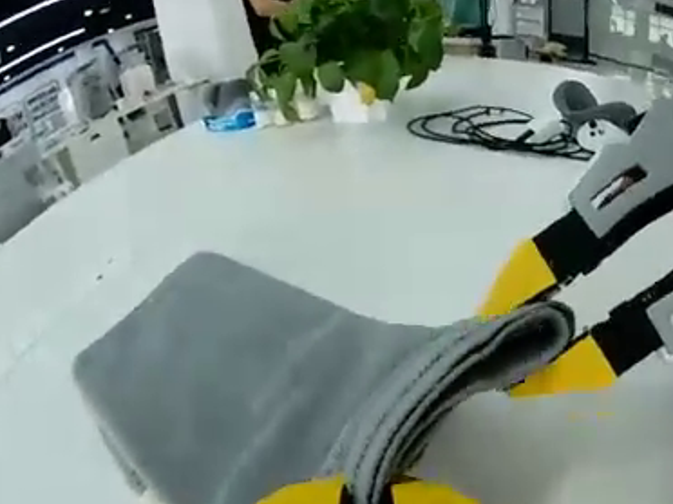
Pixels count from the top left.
What depth would a depth sensor at the camera report for the spot at <588, 212>?
About 12.7 centimeters.
What's the depth to the spot at <521, 259>?
About 14.5 centimeters.
Relative to the camera, is the spot at <596, 219> nearer than the spot at <474, 271>?
Yes.
Which one is deeper in the image, the spot at <619, 252> or the spot at <650, 461>?
The spot at <619, 252>.
Check: the spot at <626, 250> nearer than 10 centimeters to camera?
No.
What is the Euclidean distance between the spot at <596, 219> and the spot at <626, 250>?
About 25.0 centimeters.
If you measured straight from the spot at <588, 212> to the spot at <650, 461> with a ruler, what would you get?
About 15.9 centimeters.
